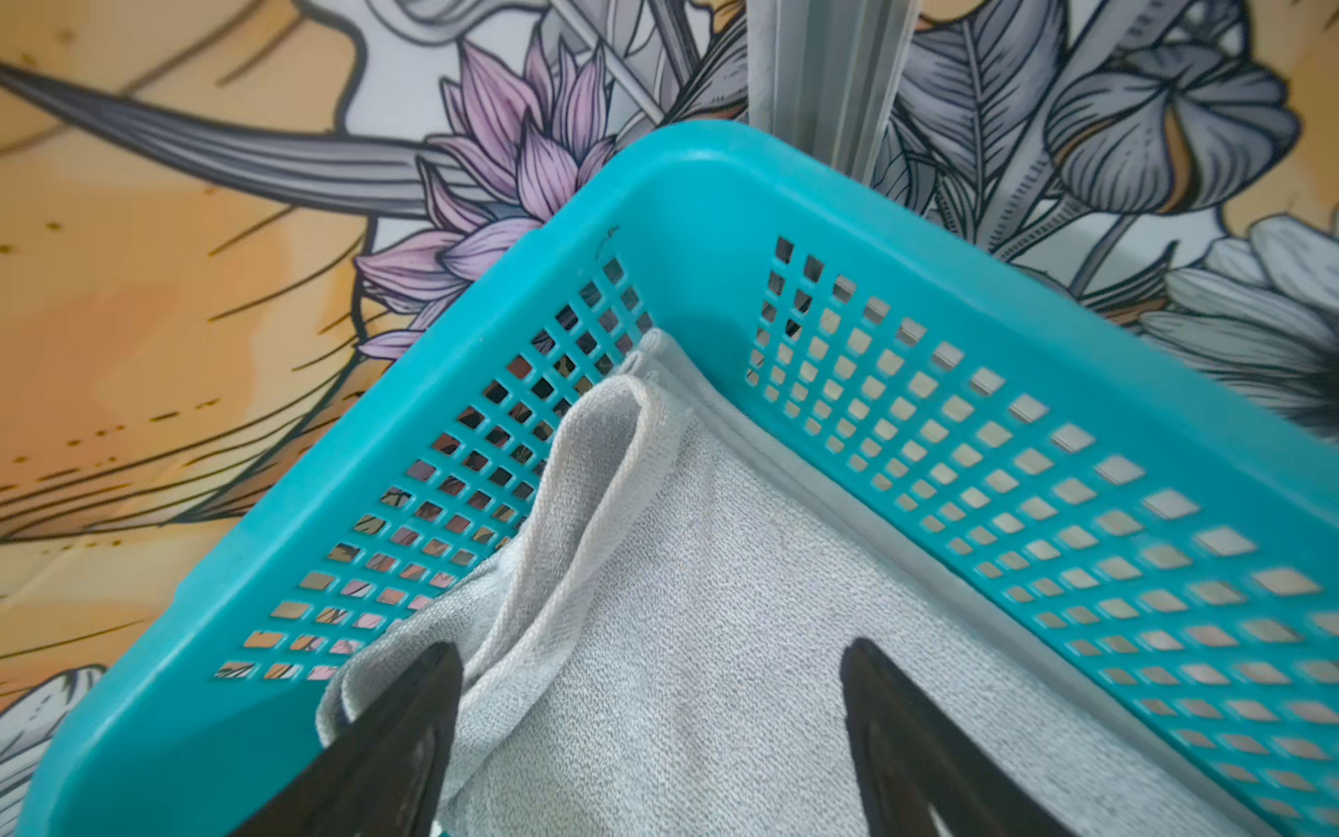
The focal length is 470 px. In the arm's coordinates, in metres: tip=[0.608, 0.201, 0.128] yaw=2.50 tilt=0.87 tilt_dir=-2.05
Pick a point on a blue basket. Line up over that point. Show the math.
Blue basket: pixel (724, 202)
Going straight down, the gripper lands at: (696, 643)
Error right in the picture ≈ 0.023 m
Error up in the picture ≈ 0.121 m
Picture right, in the arm's axes = (cos(yaw), sin(yaw)) = (cos(2.50), sin(2.50)) = (-0.801, 0.598)
Picture up, in the arm's axes = (-sin(yaw), cos(yaw)) = (-0.598, -0.801)
Move = error right * picture right + error up * picture up = 0.023 * (-0.801, 0.598) + 0.121 * (-0.598, -0.801) = (-0.091, -0.083) m
New position = tip + move = (0.608, 0.201) + (-0.091, -0.083) = (0.517, 0.118) m
Length of the move = sqrt((-0.091)^2 + (-0.083)^2) = 0.123 m
Already lined up (within 0.02 m)? 0.123 >= 0.02, so no
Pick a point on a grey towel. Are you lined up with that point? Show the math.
Grey towel: pixel (724, 617)
Going straight down, the gripper lands at: (696, 643)
Error right in the picture ≈ 0.011 m
Error up in the picture ≈ 0.008 m
Picture right, in the arm's axes = (cos(yaw), sin(yaw)) = (cos(2.50), sin(2.50)) = (-0.801, 0.598)
Picture up, in the arm's axes = (-sin(yaw), cos(yaw)) = (-0.598, -0.801)
Move = error right * picture right + error up * picture up = 0.011 * (-0.801, 0.598) + 0.008 * (-0.598, -0.801) = (-0.014, 0.000) m
New position = tip + move = (0.608, 0.201) + (-0.014, 0.000) = (0.594, 0.201) m
Length of the move = sqrt((-0.014)^2 + 0.000^2) = 0.014 m
Lined up (within 0.02 m)? 0.014 < 0.02, so yes
